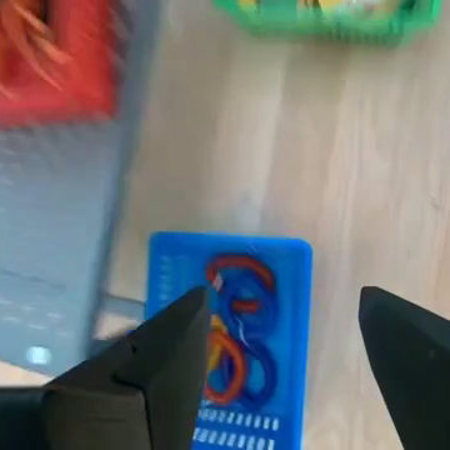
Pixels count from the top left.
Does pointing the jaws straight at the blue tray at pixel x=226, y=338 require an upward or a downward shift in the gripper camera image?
Down
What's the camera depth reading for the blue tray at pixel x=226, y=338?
Roughly 31.2 centimeters
